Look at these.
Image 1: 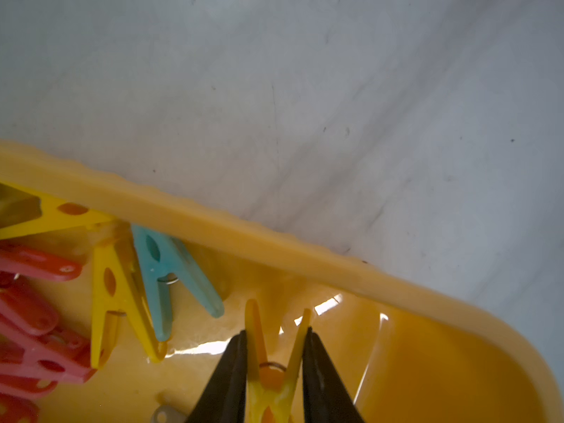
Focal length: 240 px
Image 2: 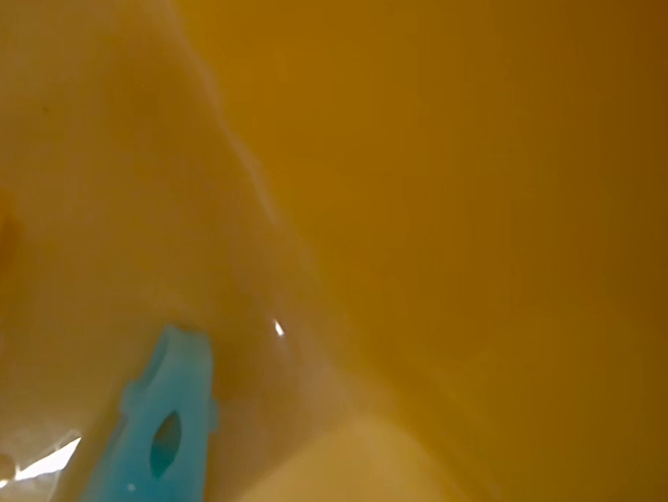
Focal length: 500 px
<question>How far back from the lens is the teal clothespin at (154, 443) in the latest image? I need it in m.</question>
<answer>0.084</answer>
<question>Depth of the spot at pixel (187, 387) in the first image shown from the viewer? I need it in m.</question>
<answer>0.123</answer>
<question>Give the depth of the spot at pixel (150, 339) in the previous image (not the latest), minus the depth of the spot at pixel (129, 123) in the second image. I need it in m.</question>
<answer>0.032</answer>
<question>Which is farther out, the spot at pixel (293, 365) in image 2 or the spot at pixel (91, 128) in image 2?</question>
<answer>spot at pixel (293, 365) in image 2</answer>
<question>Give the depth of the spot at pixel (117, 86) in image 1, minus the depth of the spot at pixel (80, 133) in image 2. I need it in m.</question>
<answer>0.030</answer>
